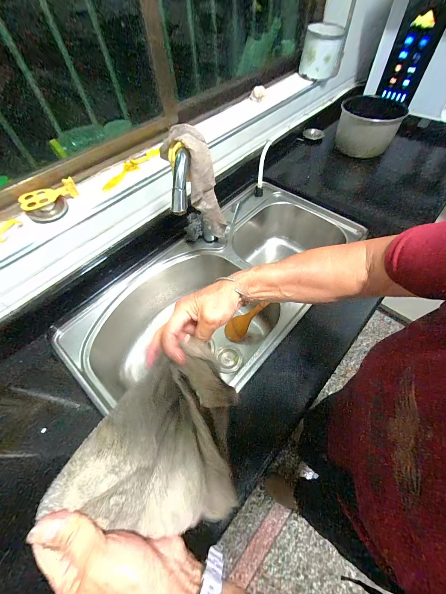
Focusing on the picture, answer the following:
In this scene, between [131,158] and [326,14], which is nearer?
[131,158]

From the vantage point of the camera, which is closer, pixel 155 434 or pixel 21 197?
pixel 155 434

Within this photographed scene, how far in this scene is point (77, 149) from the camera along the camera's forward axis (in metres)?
0.642

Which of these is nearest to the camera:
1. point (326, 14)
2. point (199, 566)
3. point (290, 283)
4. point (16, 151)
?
point (199, 566)

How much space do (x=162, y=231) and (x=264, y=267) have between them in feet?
1.496

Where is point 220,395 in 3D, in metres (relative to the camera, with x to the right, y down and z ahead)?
(-0.001, 0.115, 0.289)

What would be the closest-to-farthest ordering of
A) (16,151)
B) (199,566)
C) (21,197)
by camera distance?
(199,566)
(21,197)
(16,151)

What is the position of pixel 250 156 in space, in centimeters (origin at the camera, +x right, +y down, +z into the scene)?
(10.0, -49.7, 85.8)

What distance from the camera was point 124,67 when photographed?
0.592m

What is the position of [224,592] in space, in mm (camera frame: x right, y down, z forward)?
(2, 257, 212)

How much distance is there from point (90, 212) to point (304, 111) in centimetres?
89.3

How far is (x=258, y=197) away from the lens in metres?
0.849

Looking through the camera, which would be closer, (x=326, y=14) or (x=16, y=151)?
(x=16, y=151)

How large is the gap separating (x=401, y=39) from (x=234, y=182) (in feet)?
2.481

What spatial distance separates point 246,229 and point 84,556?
0.902 meters

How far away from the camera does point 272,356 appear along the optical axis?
542 millimetres

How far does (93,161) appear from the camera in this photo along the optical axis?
0.624 m

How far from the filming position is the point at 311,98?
3.049ft

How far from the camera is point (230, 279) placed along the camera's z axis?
0.340m

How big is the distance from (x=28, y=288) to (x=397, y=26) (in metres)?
1.368

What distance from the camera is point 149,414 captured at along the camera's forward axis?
0.266m

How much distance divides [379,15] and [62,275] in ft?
4.838

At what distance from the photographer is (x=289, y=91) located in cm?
88.7
